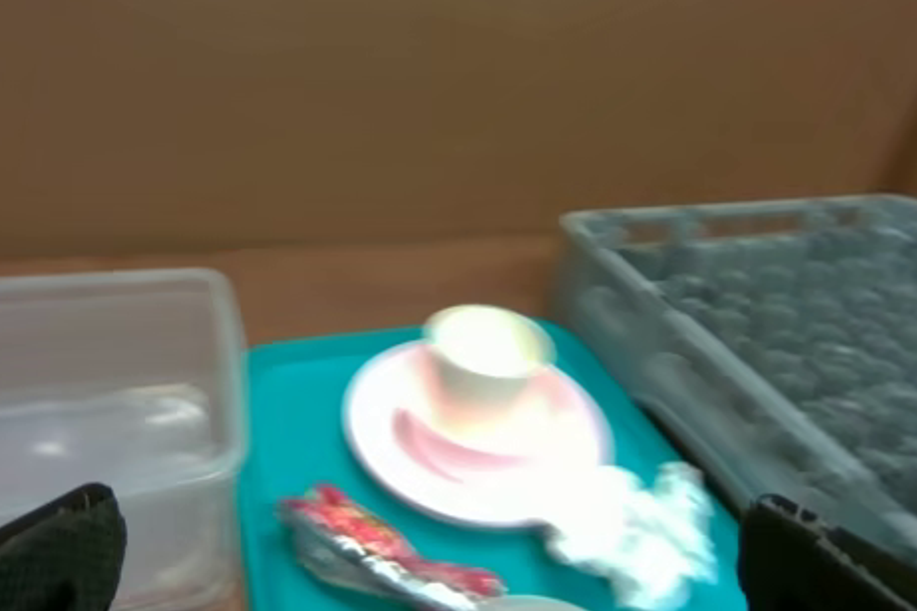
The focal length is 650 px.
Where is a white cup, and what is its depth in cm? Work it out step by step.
Location: (492, 349)
Opposite edges: (481, 305), (503, 421)
Size in pixels = sqrt((503 - 481)^2 + (421 - 305)^2) = 118 px
Real size ≈ 8.1 cm
Distance = focal length * real size / size in pixels = 650 * 8.1 / 118 = 44.6 cm
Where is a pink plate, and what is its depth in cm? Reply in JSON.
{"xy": [474, 488], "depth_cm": 41.8}
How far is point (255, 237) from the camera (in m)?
0.672
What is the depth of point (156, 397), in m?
0.468
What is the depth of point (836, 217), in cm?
74.8
